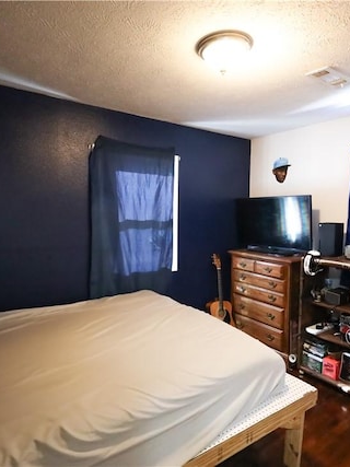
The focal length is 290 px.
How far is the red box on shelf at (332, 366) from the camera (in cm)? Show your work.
Opposite edges: (331, 355), (331, 379)
Real span ≈ 20.0 cm
Span in pixels = 379 - 355 = 24 px
Distance from the camera = focal length * real span / span in pixels = 290 * 20.0 / 24 = 241.7 cm
